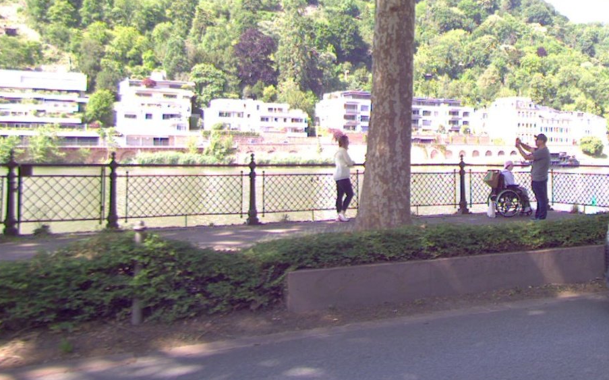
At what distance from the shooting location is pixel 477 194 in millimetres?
15125

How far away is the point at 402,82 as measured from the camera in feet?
28.3

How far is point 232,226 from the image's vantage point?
36.9 ft

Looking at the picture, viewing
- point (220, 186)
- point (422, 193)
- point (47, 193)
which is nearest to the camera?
point (47, 193)

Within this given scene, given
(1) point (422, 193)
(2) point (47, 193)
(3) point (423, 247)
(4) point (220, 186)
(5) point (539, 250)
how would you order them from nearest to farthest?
(3) point (423, 247) → (5) point (539, 250) → (2) point (47, 193) → (4) point (220, 186) → (1) point (422, 193)

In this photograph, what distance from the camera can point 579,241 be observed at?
7476 millimetres

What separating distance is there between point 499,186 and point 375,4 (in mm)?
6882

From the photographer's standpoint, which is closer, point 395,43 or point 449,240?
point 449,240

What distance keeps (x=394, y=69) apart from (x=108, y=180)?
561 cm

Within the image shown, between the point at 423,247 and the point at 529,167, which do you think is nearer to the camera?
the point at 423,247

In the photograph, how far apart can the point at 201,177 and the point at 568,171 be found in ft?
27.9

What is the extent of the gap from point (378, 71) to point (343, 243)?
9.97ft

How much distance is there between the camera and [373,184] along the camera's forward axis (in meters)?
8.69

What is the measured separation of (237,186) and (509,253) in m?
6.77

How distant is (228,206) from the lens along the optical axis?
12677 millimetres

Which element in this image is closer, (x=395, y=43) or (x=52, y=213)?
(x=395, y=43)

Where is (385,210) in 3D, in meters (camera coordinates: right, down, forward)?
(1.07, 0.25, 8.65)

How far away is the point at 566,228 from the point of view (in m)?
7.48

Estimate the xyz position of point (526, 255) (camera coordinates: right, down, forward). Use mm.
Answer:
(2428, 692, 7079)

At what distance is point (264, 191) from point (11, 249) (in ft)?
15.8

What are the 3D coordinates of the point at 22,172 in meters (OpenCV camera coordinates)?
(-4.43, -0.30, 11.24)

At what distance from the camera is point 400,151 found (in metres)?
8.72

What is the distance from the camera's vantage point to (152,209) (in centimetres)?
1214
